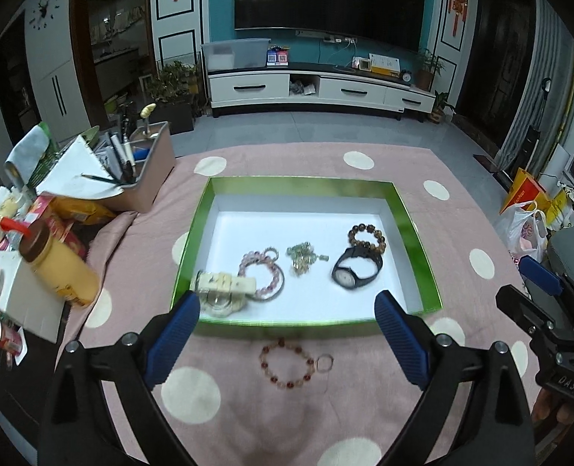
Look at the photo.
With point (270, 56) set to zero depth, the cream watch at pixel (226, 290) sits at -1.136m.
